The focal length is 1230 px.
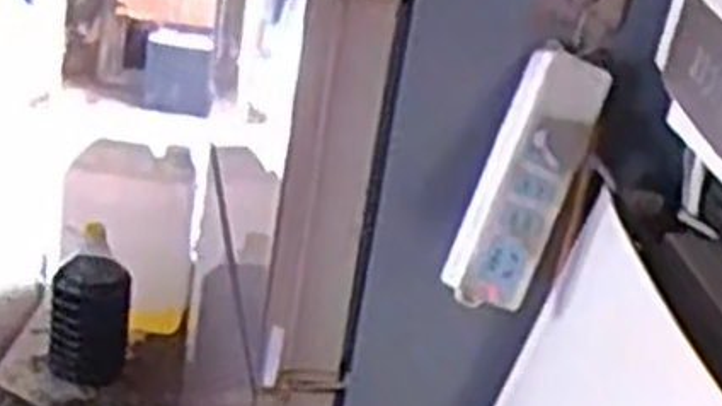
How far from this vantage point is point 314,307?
100.7 centimetres

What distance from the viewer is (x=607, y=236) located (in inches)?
35.12

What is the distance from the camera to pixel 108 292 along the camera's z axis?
6.794ft

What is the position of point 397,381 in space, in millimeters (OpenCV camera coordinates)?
(30, 148, 1029)

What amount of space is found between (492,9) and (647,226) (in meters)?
0.192

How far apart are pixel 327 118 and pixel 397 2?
111 millimetres

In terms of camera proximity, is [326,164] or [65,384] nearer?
[326,164]

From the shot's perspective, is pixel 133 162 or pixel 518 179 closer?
pixel 518 179

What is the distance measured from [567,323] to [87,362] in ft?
4.370

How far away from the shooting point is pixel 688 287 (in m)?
0.816

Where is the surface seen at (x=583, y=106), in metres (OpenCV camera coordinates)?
(0.158, -0.068, 0.895)

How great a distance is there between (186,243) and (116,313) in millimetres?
181

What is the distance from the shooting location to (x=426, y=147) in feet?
3.181

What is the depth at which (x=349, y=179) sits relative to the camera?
978mm

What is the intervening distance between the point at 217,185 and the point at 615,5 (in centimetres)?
130.1

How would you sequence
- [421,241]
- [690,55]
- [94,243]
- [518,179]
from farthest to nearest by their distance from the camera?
1. [94,243]
2. [421,241]
3. [518,179]
4. [690,55]

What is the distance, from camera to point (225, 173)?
2156 millimetres

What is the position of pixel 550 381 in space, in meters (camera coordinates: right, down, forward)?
(0.142, 0.134, 0.939)

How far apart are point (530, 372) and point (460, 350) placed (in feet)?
0.246

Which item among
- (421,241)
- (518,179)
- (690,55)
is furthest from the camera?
(421,241)

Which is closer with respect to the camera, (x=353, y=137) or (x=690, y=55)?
(x=690, y=55)

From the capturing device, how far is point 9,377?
2058 millimetres

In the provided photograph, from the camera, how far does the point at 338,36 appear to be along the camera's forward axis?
913 mm
